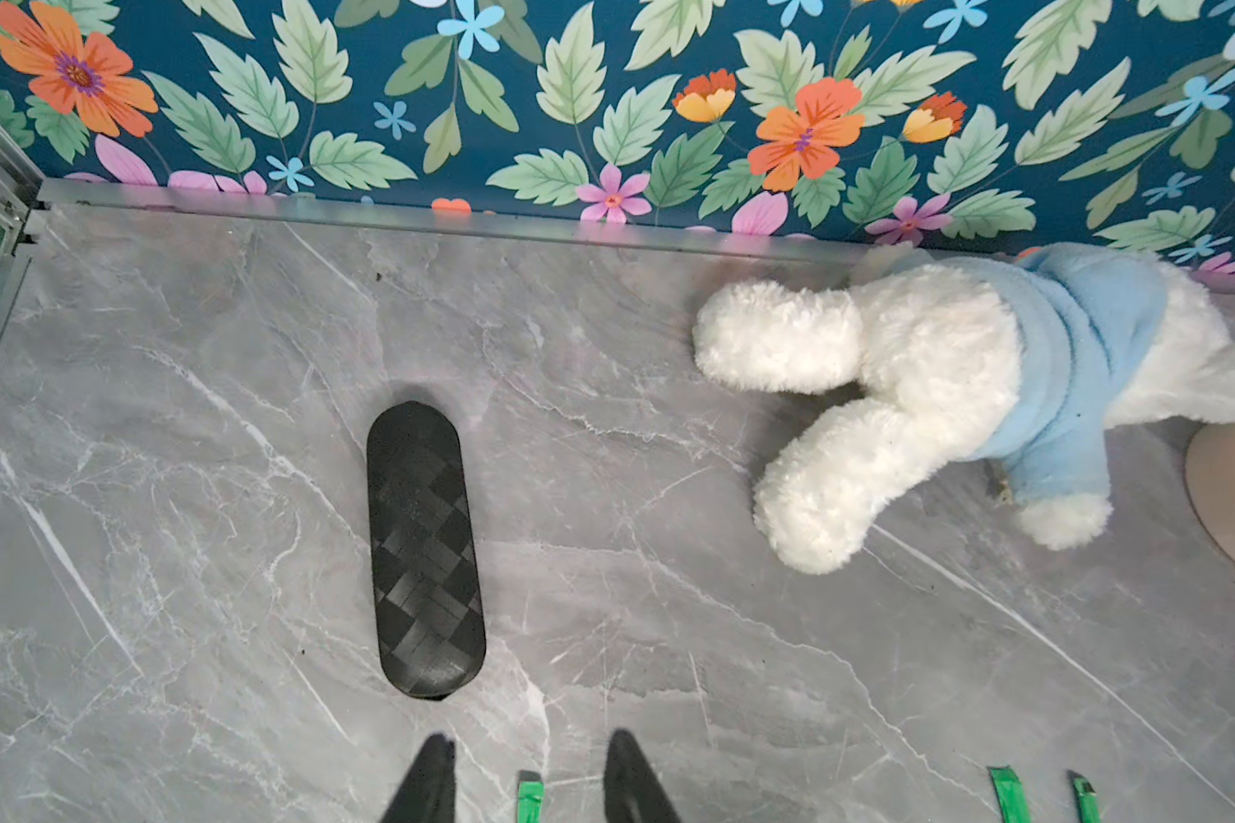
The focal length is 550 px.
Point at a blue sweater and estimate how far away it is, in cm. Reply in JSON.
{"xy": [1082, 294], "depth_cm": 31.0}
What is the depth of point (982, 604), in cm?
36.4
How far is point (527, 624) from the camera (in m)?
0.341
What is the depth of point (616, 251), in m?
0.438
